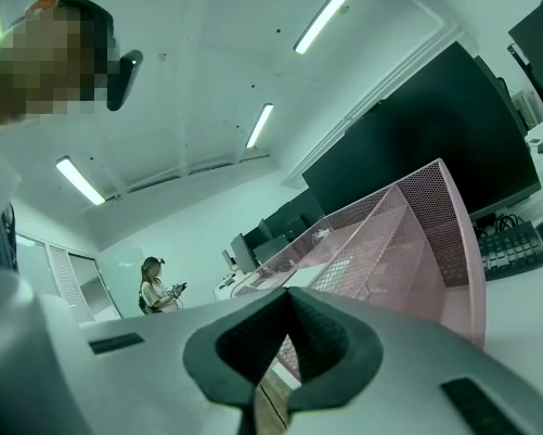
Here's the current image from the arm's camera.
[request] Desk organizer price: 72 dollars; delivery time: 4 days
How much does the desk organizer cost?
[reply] The desk organizer costs 72 dollars.
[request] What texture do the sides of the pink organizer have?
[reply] A mesh of small holes
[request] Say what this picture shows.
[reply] It shows a tilted, low view of an office-like room with screens, a pink organizer on a white desk, and a person standing in the background.
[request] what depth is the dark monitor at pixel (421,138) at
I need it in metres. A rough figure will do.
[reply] 0.2
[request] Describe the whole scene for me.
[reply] The view is tilted and looks across a white desk in a room with bright ceiling lights. A pink desk organizer stands near a large dark screen and a keyboard on the right, with more screens further back. A person stands in the background on the left, and part of a dark gripper shows at the bottom.
